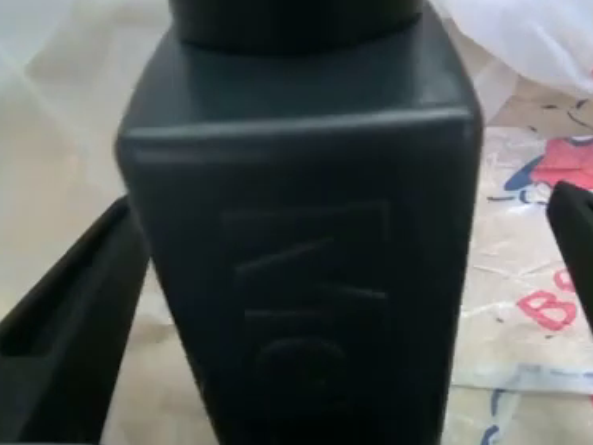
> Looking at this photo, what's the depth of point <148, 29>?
Maybe 0.141 m.
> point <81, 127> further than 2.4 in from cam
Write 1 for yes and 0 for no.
1
